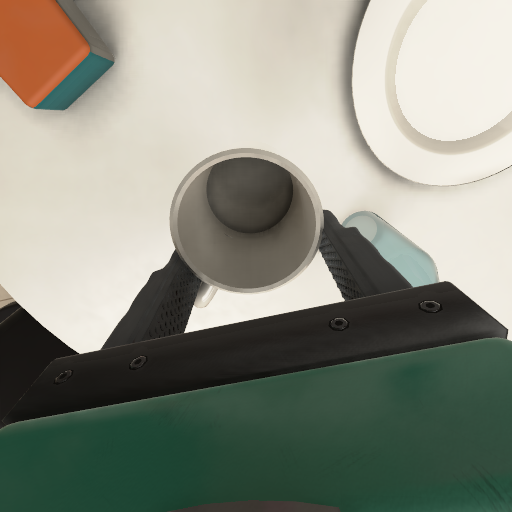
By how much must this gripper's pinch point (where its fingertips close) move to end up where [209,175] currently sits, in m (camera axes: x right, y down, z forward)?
(-0.036, -0.053, 0.034)

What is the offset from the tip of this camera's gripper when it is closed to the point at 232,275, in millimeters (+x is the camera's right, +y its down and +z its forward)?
(-14, 20, -10)

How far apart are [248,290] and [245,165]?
0.102 metres

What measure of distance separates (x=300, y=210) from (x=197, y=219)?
0.227 ft

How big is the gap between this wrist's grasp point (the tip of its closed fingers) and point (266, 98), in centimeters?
22.4

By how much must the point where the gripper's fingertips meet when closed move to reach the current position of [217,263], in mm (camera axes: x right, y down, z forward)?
(-24, 13, -5)

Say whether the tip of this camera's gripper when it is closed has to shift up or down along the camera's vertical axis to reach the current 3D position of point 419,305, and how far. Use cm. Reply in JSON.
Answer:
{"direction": "down", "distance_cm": 2.0}

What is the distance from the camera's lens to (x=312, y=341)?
0.211ft

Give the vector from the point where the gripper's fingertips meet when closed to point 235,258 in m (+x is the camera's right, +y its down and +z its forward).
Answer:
(-0.014, 0.010, 0.011)

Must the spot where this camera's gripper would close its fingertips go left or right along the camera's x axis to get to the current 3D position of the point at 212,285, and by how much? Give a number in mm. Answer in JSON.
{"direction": "left", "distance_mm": 25}

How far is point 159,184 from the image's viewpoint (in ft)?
1.211

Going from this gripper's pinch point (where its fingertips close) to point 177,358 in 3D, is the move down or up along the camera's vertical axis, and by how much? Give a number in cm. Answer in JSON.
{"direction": "down", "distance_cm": 3.3}

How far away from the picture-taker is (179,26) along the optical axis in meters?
0.300

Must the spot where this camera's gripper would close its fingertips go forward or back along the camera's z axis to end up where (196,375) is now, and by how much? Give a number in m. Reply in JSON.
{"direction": "back", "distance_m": 0.122}

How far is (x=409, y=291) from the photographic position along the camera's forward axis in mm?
72

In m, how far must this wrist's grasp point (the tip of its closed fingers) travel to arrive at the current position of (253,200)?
0.056

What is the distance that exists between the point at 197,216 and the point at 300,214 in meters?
0.069

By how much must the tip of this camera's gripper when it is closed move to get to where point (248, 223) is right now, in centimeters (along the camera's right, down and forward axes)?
(-0.6, -1.9, 5.1)

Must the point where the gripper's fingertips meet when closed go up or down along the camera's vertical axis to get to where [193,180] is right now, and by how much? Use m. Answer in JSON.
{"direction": "up", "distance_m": 0.029}

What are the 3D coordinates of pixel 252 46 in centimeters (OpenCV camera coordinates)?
(-0.4, -22.4, 30.7)
